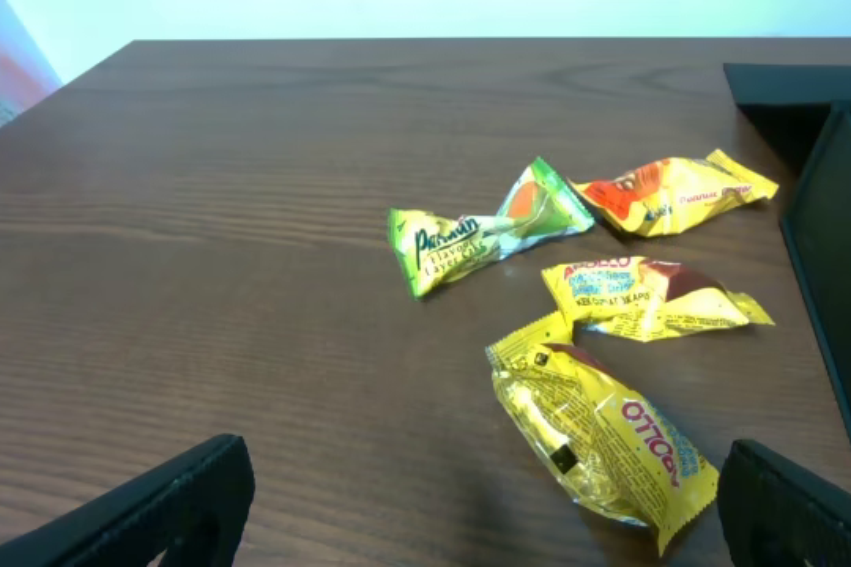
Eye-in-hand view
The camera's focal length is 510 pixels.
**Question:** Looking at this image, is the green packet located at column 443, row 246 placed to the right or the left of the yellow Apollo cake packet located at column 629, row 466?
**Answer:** Left.

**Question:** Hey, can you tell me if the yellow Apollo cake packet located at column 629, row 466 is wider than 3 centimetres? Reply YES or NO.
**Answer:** YES.

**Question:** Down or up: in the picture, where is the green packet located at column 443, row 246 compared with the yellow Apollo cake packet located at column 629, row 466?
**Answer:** Up.

